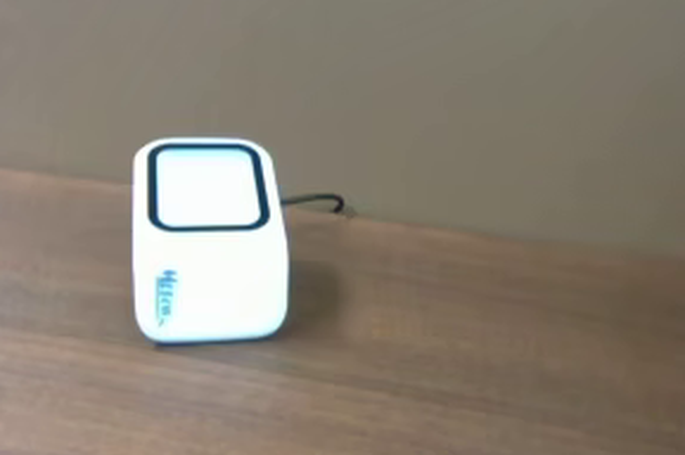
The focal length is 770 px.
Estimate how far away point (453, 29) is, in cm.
58.0
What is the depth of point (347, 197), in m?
0.651
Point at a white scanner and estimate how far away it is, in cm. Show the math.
Pixel: (212, 235)
Edges: (133, 240), (285, 240)
Apparent size = 285 − 133 = 152 px
Physical size ≈ 8.7 cm
Distance = focal length × physical size ÷ apparent size = 770 × 8.7 ÷ 152 = 44.1 cm
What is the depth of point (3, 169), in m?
0.678
